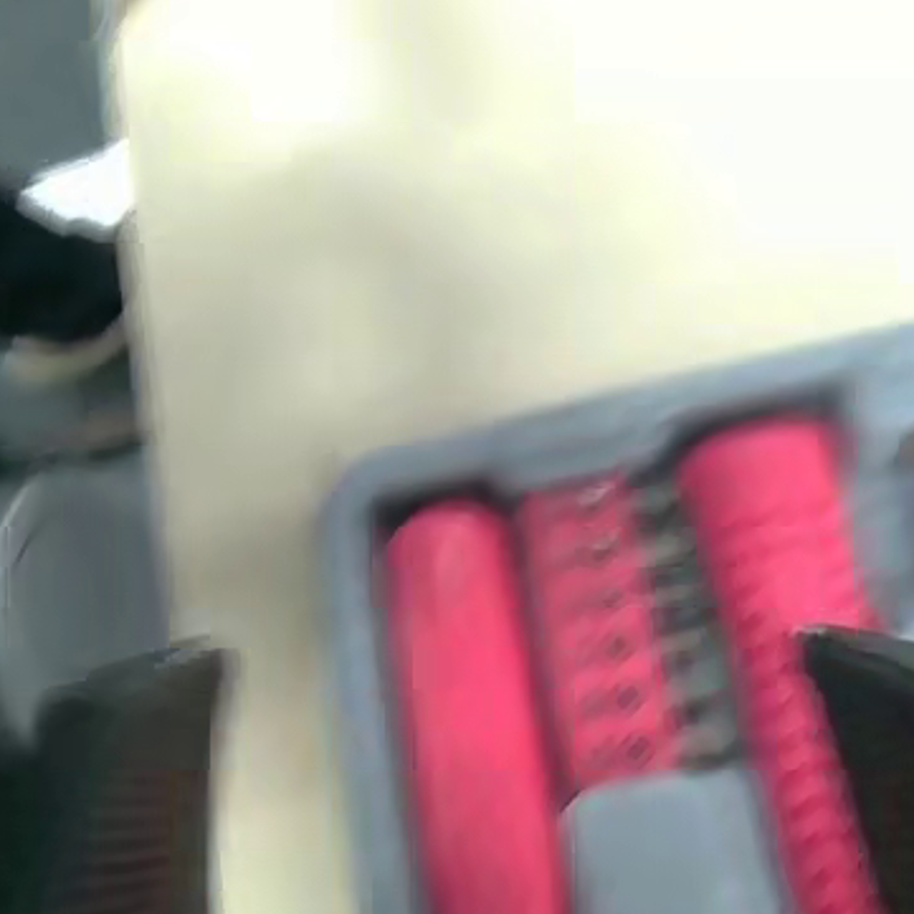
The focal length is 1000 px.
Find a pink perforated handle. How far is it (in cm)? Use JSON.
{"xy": [472, 730], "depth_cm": 15.6}
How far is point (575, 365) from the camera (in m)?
0.182
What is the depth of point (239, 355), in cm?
19.8
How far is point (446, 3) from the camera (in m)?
0.209
